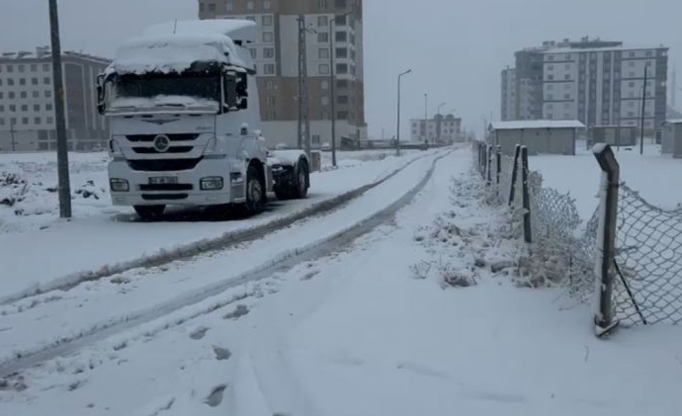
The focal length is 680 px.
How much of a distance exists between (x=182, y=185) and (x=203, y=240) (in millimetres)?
2798

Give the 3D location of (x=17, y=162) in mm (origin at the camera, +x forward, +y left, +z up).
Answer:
(49071, 23384, 3284)

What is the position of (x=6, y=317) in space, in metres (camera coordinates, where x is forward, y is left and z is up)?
(6.46, 3.18, -1.04)

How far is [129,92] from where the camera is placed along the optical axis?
43.1ft

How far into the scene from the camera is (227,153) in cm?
1346

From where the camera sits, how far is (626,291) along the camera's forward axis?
5.07 m

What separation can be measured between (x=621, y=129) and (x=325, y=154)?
35660mm

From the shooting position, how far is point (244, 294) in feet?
23.5

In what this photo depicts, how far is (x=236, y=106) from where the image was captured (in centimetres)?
1339

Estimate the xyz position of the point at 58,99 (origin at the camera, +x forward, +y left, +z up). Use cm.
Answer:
(1306, 543, 209)

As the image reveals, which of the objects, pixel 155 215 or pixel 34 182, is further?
pixel 34 182

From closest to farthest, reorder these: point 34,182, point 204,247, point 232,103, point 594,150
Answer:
point 594,150 < point 204,247 < point 232,103 < point 34,182

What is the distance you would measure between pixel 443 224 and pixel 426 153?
5653cm

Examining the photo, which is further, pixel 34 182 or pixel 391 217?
pixel 34 182

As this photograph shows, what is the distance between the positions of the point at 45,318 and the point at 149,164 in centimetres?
724

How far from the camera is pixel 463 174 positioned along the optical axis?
92.0 feet

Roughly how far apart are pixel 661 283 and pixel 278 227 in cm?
760

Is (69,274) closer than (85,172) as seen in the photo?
Yes

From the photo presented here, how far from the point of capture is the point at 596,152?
469cm

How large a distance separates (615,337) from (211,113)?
9.53 metres

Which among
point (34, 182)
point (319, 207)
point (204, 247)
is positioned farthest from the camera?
point (34, 182)

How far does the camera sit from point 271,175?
16.3 metres

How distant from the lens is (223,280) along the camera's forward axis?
25.9ft
